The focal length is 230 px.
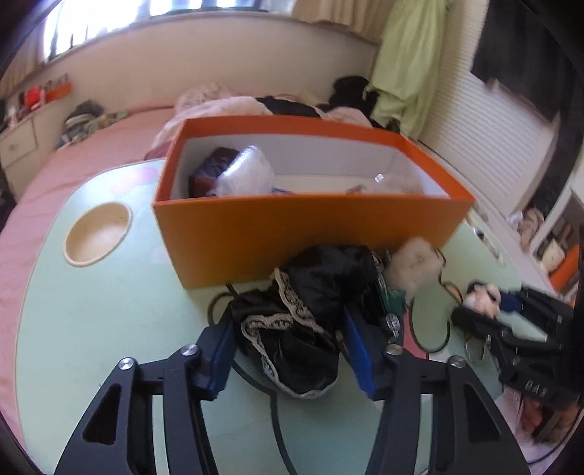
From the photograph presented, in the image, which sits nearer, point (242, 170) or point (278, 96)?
point (242, 170)

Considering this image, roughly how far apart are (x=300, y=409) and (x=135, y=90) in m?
1.357

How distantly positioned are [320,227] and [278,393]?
0.092m

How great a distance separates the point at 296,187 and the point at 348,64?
1187 mm

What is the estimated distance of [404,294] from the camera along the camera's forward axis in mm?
130

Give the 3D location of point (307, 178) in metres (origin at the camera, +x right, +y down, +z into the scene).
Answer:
(0.021, -0.077, 0.229)

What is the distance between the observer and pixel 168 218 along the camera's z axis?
90 millimetres

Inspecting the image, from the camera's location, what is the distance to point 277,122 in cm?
18.1

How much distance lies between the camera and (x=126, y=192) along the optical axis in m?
0.189

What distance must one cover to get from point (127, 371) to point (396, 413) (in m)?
0.088

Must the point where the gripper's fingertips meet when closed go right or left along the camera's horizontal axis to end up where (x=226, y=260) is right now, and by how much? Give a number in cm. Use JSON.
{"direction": "left", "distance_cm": 3.3}

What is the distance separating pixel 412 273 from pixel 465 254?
13.3cm

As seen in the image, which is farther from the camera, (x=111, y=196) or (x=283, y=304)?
(x=111, y=196)

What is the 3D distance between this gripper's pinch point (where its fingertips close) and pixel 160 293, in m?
0.085

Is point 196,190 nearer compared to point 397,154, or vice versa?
point 196,190

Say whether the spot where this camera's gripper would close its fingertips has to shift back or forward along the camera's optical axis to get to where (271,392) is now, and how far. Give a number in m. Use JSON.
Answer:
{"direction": "back", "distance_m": 0.025}

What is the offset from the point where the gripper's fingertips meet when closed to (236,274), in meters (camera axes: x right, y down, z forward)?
(-0.031, -0.021, 0.006)

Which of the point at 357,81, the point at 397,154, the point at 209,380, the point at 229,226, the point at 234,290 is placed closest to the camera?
the point at 209,380

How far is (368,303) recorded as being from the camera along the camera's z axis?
0.124 m

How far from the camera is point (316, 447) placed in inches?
3.31

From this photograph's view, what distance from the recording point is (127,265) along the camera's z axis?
14.2cm

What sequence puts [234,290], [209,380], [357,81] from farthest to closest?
[357,81] → [234,290] → [209,380]

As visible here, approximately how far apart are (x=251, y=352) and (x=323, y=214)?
0.255 ft

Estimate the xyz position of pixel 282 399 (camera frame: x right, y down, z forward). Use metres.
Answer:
(-0.003, 0.078, 0.103)

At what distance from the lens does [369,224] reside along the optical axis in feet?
0.416

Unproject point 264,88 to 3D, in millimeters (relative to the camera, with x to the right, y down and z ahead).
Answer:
(-116, -838, 943)

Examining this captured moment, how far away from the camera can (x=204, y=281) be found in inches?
5.36
